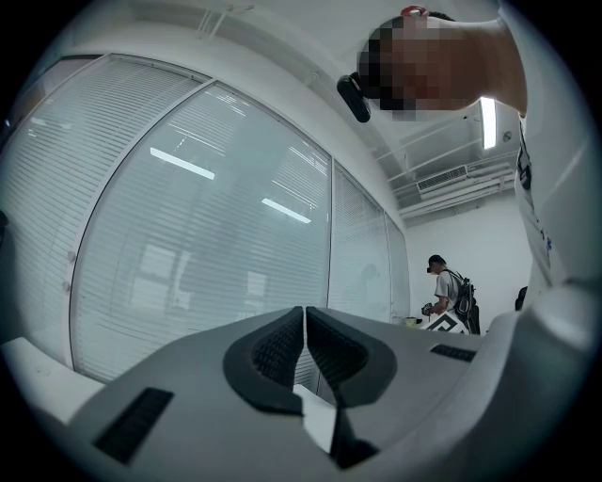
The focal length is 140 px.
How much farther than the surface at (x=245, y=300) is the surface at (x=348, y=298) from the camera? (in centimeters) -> about 34.7 cm
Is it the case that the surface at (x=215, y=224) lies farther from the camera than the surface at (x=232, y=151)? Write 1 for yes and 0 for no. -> 0
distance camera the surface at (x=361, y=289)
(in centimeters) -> about 94.3 cm
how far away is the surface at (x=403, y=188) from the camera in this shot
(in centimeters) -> about 220.9 cm
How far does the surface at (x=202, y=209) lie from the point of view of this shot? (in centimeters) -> about 43.8 cm
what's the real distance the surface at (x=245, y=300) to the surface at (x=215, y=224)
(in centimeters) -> about 29.8 cm
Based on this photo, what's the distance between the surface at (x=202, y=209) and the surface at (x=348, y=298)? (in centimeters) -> about 88.8 cm
